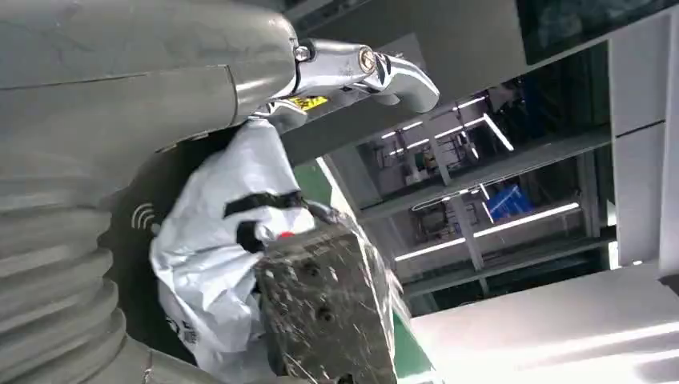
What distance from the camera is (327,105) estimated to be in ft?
1.345

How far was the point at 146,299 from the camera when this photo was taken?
289 mm

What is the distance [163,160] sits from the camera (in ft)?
1.209

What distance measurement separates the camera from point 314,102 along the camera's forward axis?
0.408 meters

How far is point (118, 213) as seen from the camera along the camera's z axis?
292 mm
